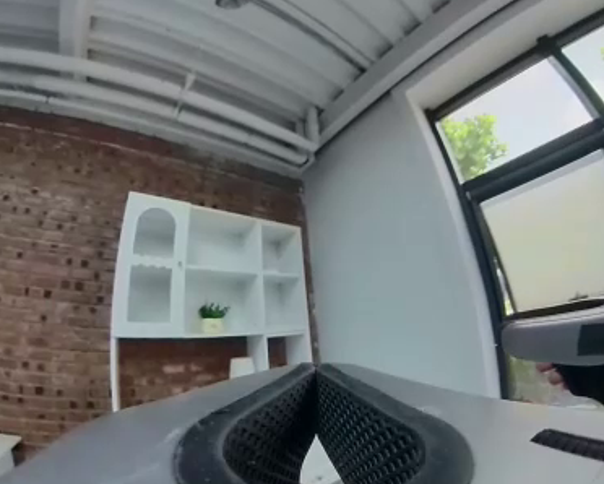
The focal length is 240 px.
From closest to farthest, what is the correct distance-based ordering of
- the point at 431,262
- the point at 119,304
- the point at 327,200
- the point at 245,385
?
the point at 245,385 → the point at 119,304 → the point at 431,262 → the point at 327,200

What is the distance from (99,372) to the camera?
0.932 meters

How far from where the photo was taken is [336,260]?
177.2cm

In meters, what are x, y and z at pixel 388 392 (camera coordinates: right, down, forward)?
(0.031, 0.054, 0.077)

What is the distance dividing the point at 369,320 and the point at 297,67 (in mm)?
1788

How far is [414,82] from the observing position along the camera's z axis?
1334mm

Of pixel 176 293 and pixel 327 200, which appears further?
pixel 327 200

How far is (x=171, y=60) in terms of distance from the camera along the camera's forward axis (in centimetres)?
129.7

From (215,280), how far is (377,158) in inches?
51.13

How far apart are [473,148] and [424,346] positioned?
1.276 meters

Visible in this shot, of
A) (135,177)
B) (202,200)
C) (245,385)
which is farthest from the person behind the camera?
(202,200)

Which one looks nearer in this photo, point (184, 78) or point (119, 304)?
point (119, 304)

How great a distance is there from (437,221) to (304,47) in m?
1.383

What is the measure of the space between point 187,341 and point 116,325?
49.2cm

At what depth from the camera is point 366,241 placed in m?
1.575

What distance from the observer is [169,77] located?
55.04 inches

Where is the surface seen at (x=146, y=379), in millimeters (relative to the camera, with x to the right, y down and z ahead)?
(-803, 706, 1057)

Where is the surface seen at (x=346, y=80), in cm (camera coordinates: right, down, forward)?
(33.0, -122.3, 164.6)

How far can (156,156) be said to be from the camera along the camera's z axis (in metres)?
1.472

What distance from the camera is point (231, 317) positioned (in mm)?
1388

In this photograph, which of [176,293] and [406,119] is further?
[406,119]

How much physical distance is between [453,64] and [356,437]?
6.060ft

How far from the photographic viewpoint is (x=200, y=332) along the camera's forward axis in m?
1.210
